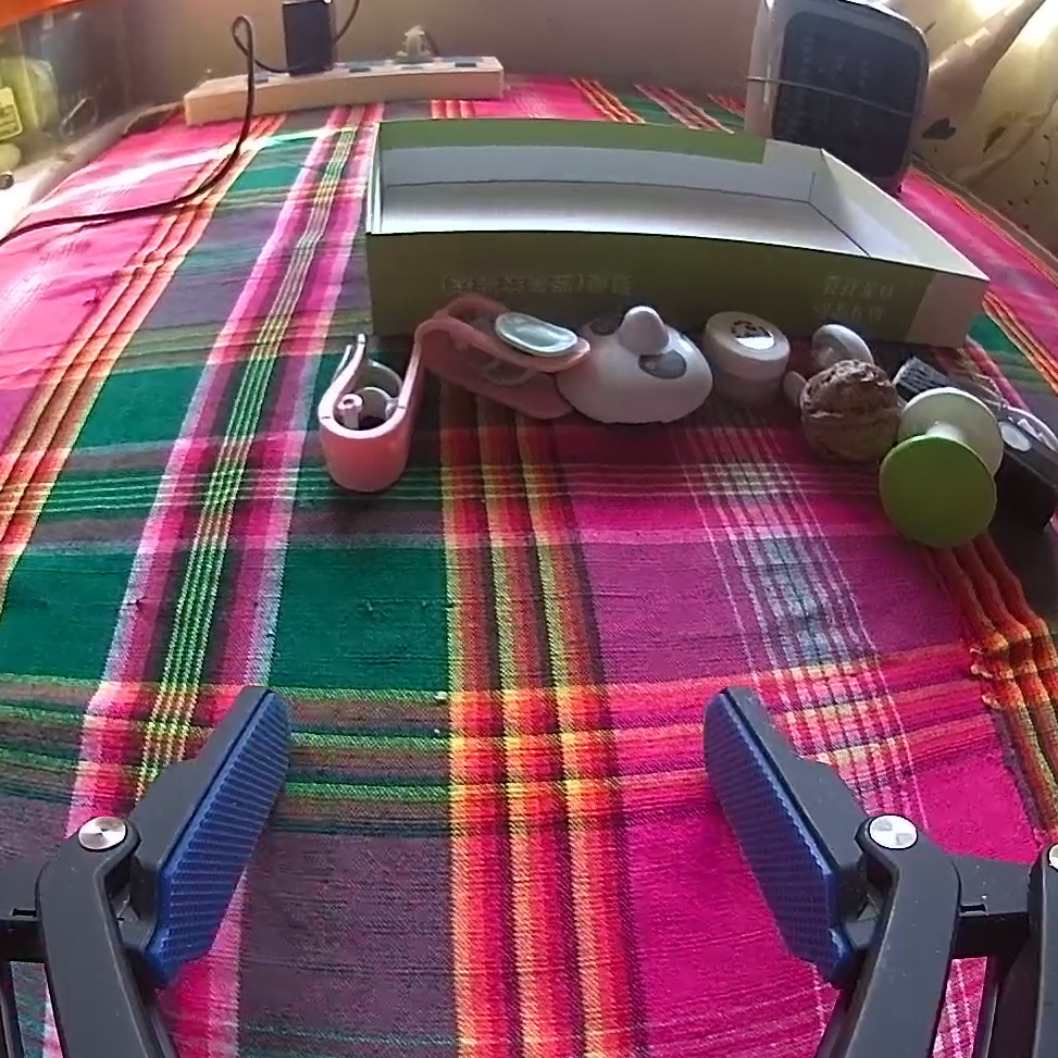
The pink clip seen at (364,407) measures 0.9 inches across.
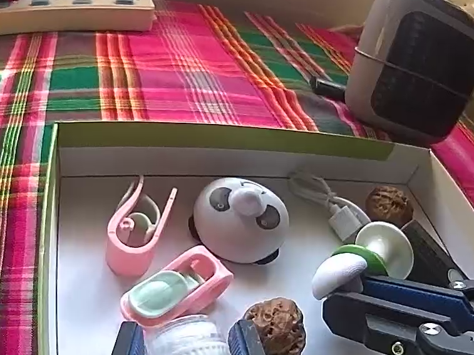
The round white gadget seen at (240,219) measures 1.7 inches across.
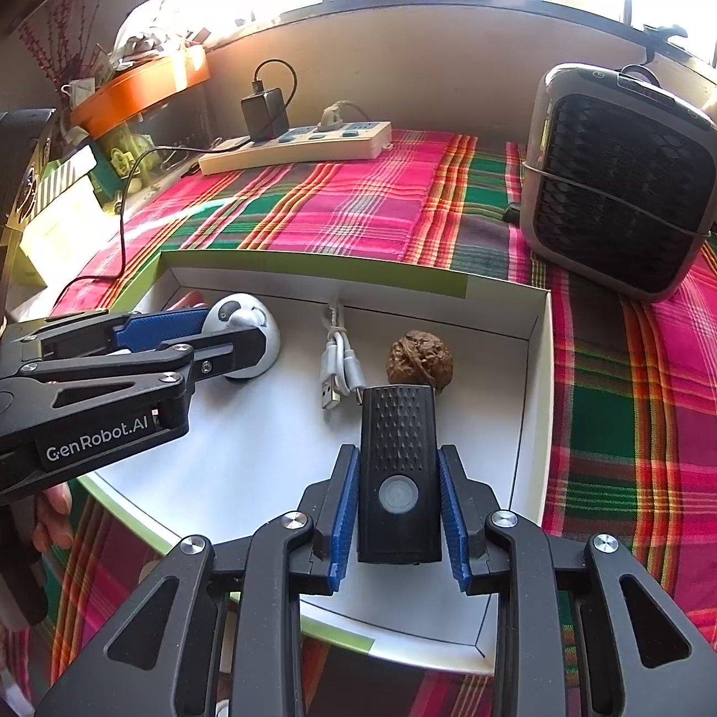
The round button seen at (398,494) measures 0.5 inches across.
